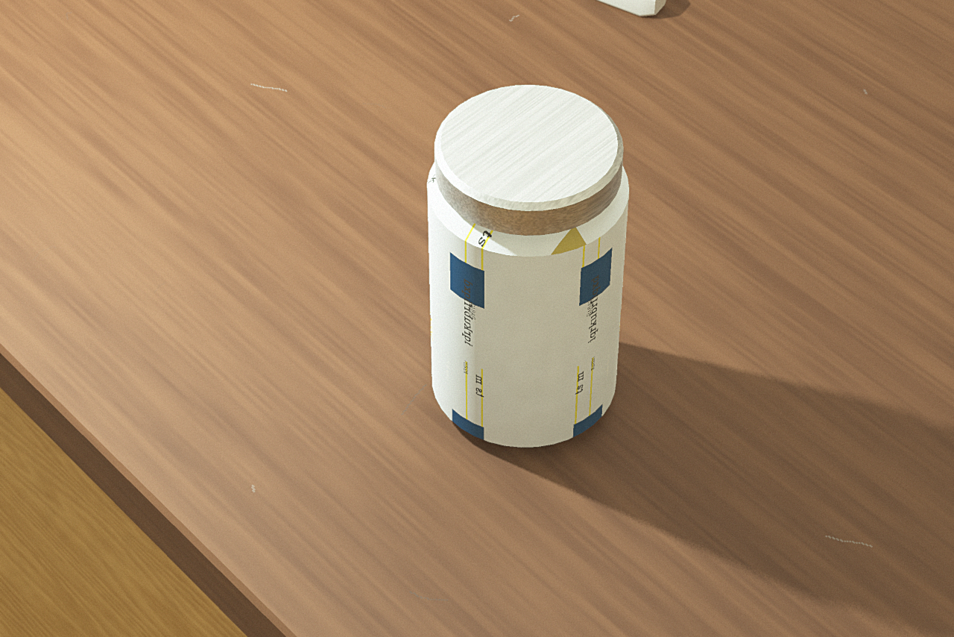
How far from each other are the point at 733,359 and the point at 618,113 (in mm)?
148

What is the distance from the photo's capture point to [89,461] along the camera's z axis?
2.625ft

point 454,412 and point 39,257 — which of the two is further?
point 39,257

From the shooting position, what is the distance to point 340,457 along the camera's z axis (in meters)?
0.78

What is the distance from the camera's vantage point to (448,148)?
0.71 metres

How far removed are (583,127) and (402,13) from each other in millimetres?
261

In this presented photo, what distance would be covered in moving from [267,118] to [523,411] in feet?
0.72

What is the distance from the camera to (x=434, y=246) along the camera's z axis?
2.407 ft

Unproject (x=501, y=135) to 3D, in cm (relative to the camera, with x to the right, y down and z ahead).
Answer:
(0.8, -6.1, 71.8)

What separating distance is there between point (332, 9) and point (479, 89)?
8.7cm

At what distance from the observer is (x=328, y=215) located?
869 millimetres

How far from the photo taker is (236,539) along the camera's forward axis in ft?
2.47

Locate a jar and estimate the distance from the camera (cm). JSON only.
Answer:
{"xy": [526, 264], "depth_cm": 70.8}

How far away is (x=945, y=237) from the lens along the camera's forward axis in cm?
86.0

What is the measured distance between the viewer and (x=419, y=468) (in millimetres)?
776

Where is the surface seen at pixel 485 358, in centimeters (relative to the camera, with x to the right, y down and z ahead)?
(0.3, 1.4, 74.6)

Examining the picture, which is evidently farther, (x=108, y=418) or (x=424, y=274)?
(x=424, y=274)

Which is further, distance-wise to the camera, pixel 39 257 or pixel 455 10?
pixel 455 10
